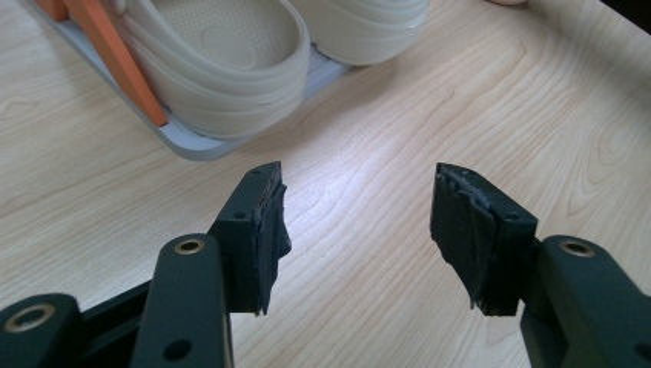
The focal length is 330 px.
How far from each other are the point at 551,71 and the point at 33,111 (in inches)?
16.96

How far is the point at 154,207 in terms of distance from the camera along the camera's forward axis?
0.184 meters

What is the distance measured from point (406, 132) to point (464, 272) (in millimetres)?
178

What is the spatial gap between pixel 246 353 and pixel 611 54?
1.579 feet

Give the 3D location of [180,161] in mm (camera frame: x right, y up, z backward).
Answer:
(-88, 14, -201)

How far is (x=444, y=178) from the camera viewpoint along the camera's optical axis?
0.098 m

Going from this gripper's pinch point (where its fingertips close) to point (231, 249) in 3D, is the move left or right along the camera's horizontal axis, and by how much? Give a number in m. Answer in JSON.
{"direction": "left", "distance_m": 0.031}

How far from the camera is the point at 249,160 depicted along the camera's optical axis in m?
0.211

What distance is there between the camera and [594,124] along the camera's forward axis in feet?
1.010

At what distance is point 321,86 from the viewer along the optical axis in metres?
0.251

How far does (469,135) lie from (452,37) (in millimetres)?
121

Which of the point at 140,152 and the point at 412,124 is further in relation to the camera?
the point at 412,124

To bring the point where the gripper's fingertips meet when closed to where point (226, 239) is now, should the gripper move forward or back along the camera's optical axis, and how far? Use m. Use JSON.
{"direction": "back", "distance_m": 0.036}

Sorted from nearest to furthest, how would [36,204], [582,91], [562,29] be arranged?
1. [36,204]
2. [582,91]
3. [562,29]

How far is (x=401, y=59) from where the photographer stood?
0.292 meters

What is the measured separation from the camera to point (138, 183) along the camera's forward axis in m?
0.189

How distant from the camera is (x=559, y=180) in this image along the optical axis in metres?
0.263

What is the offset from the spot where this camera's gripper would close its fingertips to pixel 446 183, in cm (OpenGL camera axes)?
(2.5, 0.2, 1.6)

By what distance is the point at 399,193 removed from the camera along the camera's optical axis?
0.735 feet

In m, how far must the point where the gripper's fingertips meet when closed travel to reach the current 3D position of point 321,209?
0.096

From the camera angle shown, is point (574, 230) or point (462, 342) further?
point (574, 230)

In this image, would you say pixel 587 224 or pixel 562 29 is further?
pixel 562 29

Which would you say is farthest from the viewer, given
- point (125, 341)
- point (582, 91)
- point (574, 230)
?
point (582, 91)

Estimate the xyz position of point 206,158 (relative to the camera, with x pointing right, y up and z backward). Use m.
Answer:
(-0.073, 0.016, -0.203)

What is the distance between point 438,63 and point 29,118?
302 millimetres

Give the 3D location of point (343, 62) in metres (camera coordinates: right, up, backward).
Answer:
(0.013, 0.092, -0.250)

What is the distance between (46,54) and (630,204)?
444mm
